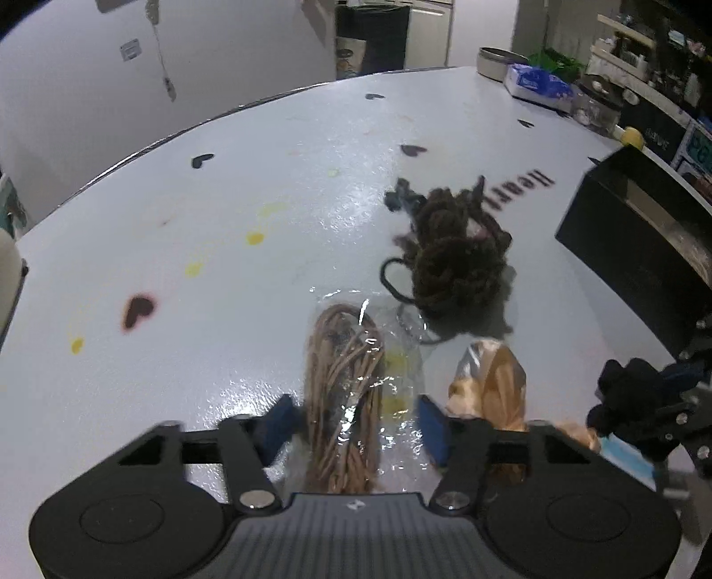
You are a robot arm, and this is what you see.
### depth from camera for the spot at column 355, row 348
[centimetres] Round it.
About 18 centimetres

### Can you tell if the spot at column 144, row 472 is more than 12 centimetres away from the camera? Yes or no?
No

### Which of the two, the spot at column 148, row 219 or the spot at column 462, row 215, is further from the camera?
The spot at column 148, row 219

